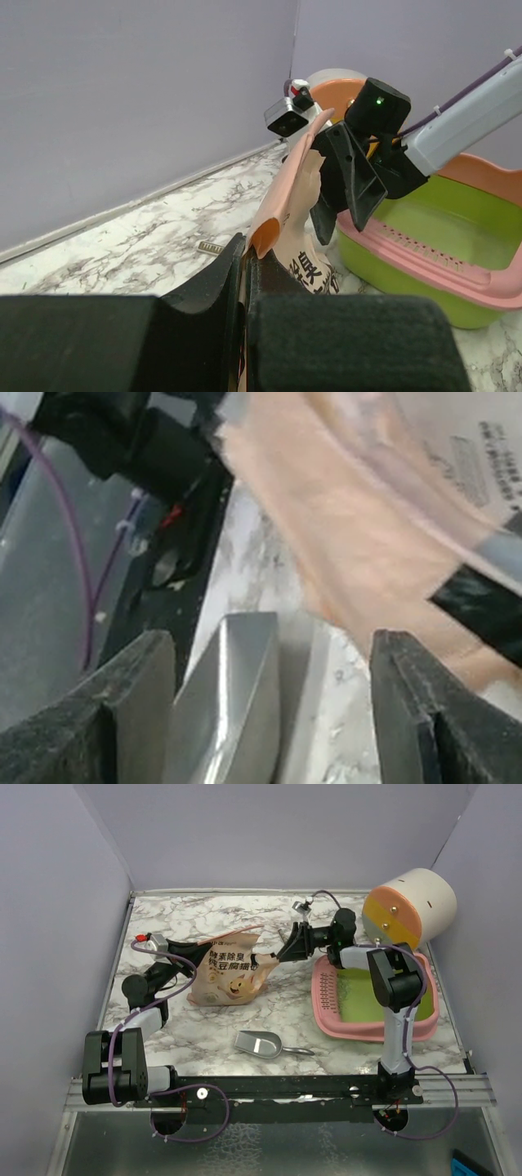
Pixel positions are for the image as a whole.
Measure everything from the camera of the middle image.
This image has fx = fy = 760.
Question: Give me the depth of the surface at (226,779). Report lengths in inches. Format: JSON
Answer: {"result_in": 14.0}

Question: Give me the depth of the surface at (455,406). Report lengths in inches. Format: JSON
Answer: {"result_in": 8.2}

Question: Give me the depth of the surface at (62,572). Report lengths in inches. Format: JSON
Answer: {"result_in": 31.1}

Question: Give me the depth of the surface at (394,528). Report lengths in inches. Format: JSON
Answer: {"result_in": 6.6}

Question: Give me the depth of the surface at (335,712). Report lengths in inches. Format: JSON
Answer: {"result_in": 14.6}

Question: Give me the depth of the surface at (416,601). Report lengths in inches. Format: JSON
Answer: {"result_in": 6.4}

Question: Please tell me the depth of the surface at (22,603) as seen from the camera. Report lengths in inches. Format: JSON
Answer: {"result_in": 33.2}

